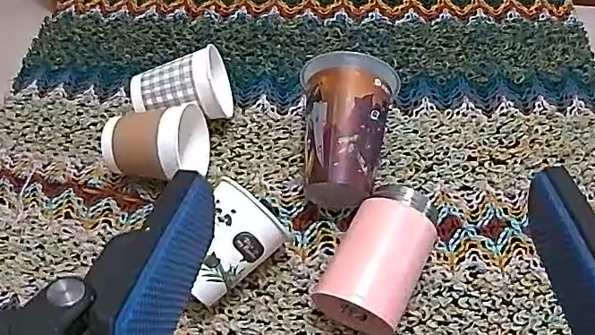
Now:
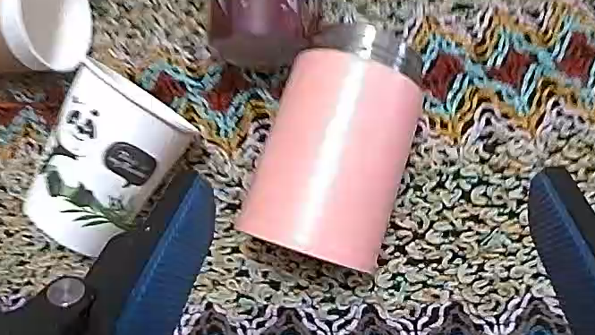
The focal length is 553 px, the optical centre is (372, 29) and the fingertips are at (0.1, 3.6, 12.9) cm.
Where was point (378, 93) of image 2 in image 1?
[412, 227]
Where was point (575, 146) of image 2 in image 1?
[529, 279]
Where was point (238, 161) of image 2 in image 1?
[308, 264]
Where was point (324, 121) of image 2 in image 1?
[377, 239]
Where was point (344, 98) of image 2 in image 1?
[390, 227]
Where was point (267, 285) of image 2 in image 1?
out of view
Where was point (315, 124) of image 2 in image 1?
[371, 240]
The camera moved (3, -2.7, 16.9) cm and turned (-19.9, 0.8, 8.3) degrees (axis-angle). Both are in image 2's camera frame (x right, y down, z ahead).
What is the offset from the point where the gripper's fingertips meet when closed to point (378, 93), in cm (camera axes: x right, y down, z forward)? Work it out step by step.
Same point in image 1: (412, 227)
Lens distortion: too large to triangulate
Depth by eye ≈ 24.7 cm
Right of the camera = (x - centre x) × depth / focal length = (378 - 372) × 24.7 / 553 = 0.3 cm
Down from the camera = (y - centre y) × depth / focal length = (93 - 29) × 24.7 / 553 = 2.9 cm
From the fingertips = (right, down, depth) - fingertips = (0.3, 2.9, 24.7) - (0.1, 3.6, 12.9) = (0.2, -0.7, 11.8) cm
Between the fingers? no
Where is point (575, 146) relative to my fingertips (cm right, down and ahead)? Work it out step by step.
Same point in image 1: (529, 279)
Lens distortion: too large to triangulate
Depth by eye ≈ 26.4 cm
Right of the camera ≈ 10.3 cm
Down from the camera ≈ 6.0 cm
From the fingertips = (right, down, depth) - fingertips = (10.3, 6.0, 26.4) - (0.1, 3.6, 12.9) = (10.2, 2.4, 13.5) cm
Between the fingers? no
